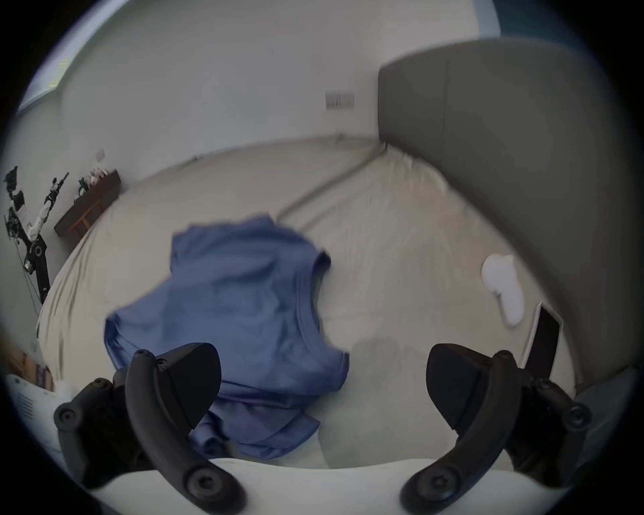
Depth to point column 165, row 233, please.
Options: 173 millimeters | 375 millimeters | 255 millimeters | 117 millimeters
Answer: 375 millimeters
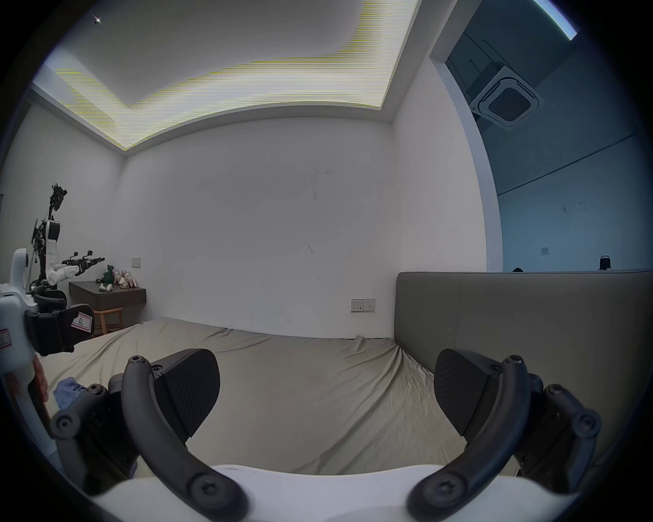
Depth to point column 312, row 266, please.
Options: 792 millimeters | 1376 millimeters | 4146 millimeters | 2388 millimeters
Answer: 1376 millimeters
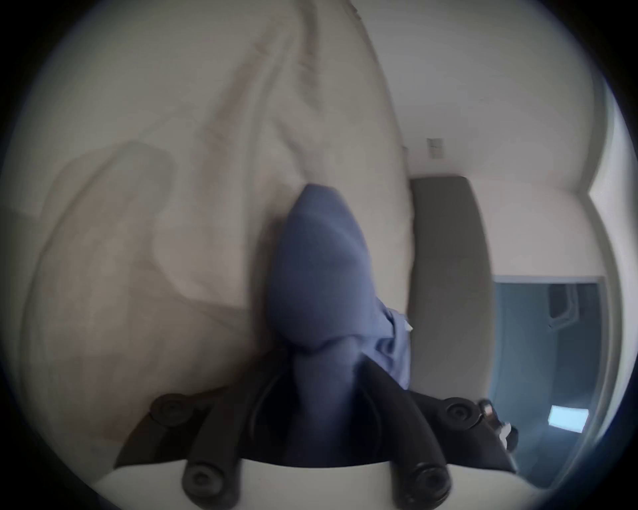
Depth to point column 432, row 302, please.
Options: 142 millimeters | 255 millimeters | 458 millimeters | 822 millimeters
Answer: 822 millimeters
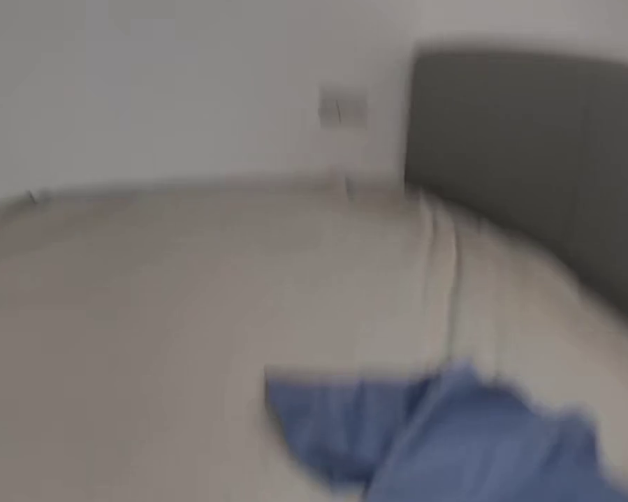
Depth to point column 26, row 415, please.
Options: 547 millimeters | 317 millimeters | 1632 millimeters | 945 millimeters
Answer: 317 millimeters
